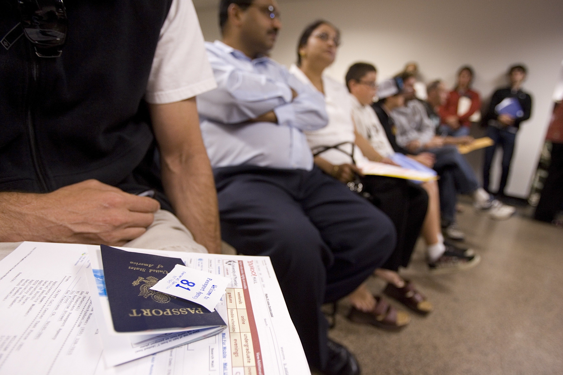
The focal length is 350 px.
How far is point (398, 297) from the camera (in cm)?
127.3
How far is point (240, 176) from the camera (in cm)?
95.9
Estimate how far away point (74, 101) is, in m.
0.552
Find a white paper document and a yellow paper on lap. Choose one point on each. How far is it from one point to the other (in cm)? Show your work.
White paper document: pixel (395, 171), depth ≈ 114.5 cm
Yellow paper on lap: pixel (476, 145), depth ≈ 194.9 cm
Difference in the image plane ≈ 72.6 cm
Depth difference = 194.9 - 114.5 = 80.4 cm
Distance = sqrt(difference in the image plane^2 + depth difference^2) = sqrt(72.6^2 + 80.4^2) = 108.3 cm
